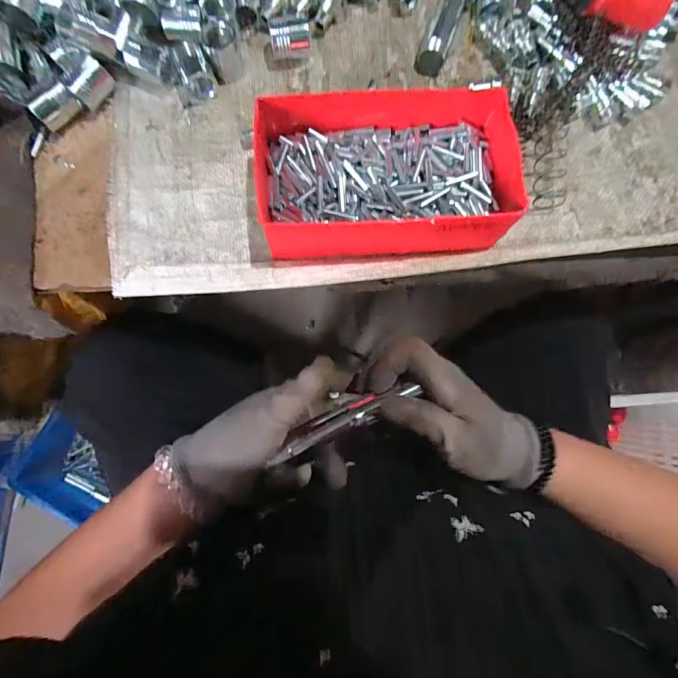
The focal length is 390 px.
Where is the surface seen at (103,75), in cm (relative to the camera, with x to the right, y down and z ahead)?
(-19.9, -22.3, 32.7)

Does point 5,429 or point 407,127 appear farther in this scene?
point 5,429

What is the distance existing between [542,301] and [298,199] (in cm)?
32.8

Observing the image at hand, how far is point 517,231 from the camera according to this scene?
332 mm

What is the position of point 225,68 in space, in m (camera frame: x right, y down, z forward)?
(-0.100, -0.238, 0.340)

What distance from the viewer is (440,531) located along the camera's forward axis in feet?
0.75

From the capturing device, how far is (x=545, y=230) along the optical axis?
0.33 metres

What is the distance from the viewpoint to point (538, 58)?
34.5cm

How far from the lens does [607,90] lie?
1.123ft

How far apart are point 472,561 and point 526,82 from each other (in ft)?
1.25

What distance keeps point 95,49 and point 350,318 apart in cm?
65.1

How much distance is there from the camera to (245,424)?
276mm

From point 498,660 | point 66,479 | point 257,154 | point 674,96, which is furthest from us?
point 66,479

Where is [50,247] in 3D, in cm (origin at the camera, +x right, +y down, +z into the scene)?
(-23.6, -7.5, 31.6)

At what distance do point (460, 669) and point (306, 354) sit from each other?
748 mm

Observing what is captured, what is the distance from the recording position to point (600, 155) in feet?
1.14

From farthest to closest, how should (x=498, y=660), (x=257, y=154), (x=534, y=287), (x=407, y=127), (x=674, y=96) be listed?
1. (x=534, y=287)
2. (x=674, y=96)
3. (x=407, y=127)
4. (x=257, y=154)
5. (x=498, y=660)

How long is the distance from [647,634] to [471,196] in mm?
284

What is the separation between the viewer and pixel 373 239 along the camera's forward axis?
314 mm

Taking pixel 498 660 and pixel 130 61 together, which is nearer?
pixel 498 660

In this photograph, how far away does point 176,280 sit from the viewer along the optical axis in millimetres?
309

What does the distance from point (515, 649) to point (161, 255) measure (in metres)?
0.34

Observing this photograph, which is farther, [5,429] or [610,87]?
[5,429]
